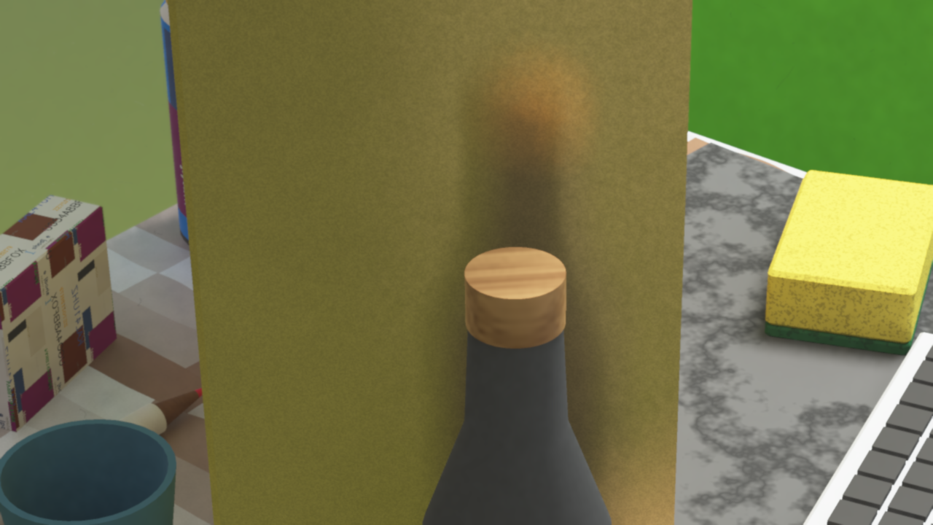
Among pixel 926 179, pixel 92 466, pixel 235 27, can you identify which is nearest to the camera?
pixel 235 27

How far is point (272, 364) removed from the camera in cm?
78.4

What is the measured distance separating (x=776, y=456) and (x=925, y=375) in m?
0.079

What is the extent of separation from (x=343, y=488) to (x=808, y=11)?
0.766 meters

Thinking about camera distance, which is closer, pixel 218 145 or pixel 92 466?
pixel 218 145

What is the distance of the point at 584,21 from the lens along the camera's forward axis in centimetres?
71.4

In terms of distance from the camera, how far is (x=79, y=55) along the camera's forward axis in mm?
2819

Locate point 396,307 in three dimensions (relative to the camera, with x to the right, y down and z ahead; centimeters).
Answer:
(-2.3, 1.5, 77.0)

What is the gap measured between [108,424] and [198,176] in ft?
0.588

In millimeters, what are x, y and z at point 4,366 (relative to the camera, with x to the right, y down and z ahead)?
(-200, 45, 1015)

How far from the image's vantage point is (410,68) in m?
0.725

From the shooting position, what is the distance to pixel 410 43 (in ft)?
2.365

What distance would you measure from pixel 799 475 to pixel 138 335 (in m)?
0.318

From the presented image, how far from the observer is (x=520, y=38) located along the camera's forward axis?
0.718 meters

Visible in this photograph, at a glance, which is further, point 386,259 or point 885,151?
point 885,151

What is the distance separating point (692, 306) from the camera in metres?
1.110

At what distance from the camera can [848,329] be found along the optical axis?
107.1 centimetres

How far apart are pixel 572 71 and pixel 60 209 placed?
15.75 inches

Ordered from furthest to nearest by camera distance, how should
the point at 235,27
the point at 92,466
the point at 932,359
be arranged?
the point at 932,359
the point at 92,466
the point at 235,27

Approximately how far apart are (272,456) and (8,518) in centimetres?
11.6

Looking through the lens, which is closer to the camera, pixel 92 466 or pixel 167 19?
pixel 92 466

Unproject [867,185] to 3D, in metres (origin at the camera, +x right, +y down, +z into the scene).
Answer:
(0.194, -0.037, 1.137)

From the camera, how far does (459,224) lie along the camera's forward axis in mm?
752
